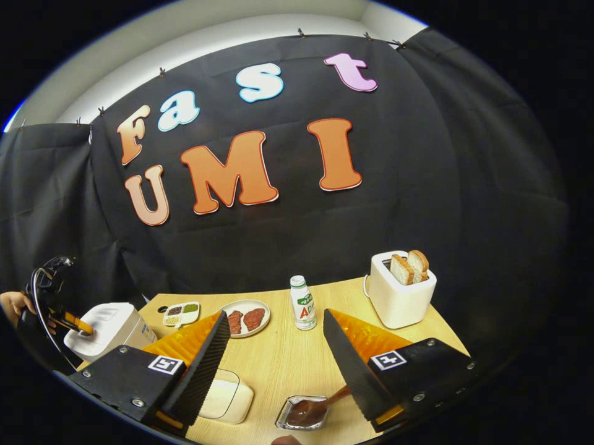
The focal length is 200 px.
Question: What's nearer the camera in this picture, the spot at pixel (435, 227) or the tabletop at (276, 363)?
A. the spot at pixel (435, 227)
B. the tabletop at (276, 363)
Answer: B

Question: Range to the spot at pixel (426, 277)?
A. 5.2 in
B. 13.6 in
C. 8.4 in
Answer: B

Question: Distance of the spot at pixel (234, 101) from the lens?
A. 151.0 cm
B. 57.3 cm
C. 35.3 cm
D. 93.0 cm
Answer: B

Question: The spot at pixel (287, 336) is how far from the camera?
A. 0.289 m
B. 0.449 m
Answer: B

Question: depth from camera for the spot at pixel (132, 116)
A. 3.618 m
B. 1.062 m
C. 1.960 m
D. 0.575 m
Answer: D

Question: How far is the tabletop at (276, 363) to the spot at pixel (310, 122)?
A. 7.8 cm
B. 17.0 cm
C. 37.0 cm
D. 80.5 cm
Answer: D

